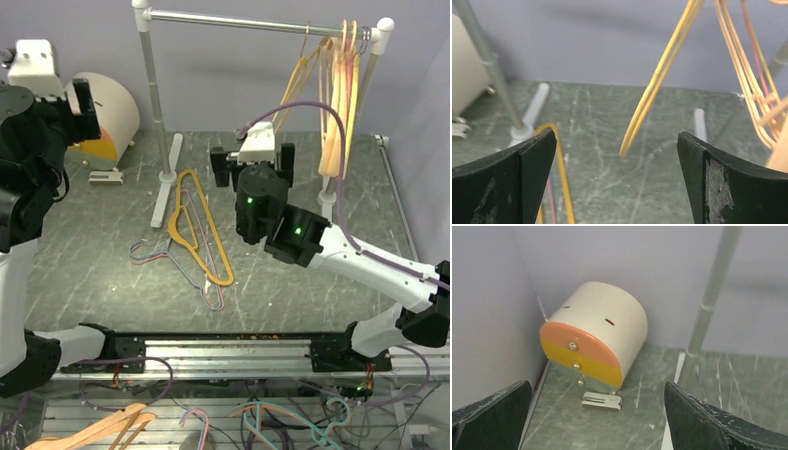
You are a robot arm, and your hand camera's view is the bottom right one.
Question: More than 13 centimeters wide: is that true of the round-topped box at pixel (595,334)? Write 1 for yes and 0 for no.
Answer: 1

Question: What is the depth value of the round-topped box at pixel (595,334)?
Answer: The camera is 532 millimeters from the round-topped box at pixel (595,334).

